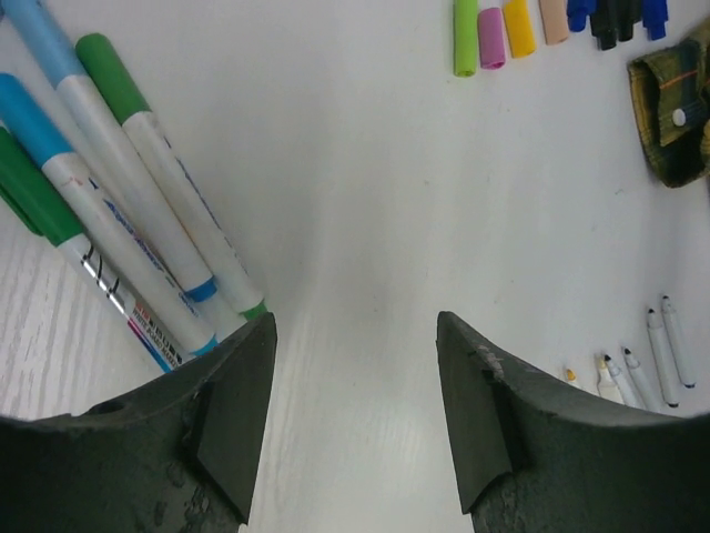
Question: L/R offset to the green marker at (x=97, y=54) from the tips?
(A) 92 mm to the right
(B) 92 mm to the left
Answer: (B) 92 mm to the left

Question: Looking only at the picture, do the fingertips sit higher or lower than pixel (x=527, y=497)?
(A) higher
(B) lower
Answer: (A) higher

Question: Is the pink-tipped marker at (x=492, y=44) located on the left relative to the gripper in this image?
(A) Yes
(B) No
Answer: (B) No

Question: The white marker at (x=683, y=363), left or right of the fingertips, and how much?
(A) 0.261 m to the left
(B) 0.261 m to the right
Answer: (B) 0.261 m to the right

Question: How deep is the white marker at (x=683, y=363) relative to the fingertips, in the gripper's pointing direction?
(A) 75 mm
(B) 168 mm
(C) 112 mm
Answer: (A) 75 mm

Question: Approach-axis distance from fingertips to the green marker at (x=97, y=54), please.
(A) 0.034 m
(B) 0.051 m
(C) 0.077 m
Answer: (C) 0.077 m

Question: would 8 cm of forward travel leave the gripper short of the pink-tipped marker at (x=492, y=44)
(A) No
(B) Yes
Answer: (B) Yes

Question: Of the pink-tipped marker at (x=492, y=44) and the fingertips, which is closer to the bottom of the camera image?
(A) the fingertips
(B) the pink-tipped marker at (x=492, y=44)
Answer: (A) the fingertips

